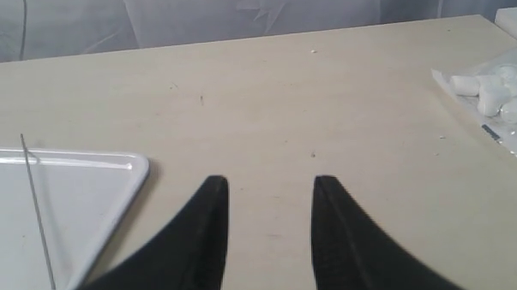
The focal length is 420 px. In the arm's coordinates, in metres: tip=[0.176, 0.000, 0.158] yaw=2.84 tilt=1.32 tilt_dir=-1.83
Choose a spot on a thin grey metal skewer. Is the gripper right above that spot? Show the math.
Thin grey metal skewer: pixel (26, 150)
Spot straight below the gripper: below the image
Offset right in the image: about -0.290 m
Offset up in the image: about 0.266 m
Image right, in the arm's axes = (cos(yaw), sin(yaw)) = (cos(2.84), sin(2.84)) = (-0.955, 0.297)
Image up, in the arm's axes = (-sin(yaw), cos(yaw)) = (-0.297, -0.955)
Move = offset right * image right + offset up * image up = -0.290 * (-0.955, 0.297) + 0.266 * (-0.297, -0.955) = (0.198, -0.340) m
Target = tip + move = (0.176, 0.000) + (0.198, -0.340) = (0.374, -0.340) m
Length of the move = sqrt(0.198^2 + (-0.340)^2) = 0.393 m
Lined up (within 0.02 m)? 0.393 >= 0.02, so no
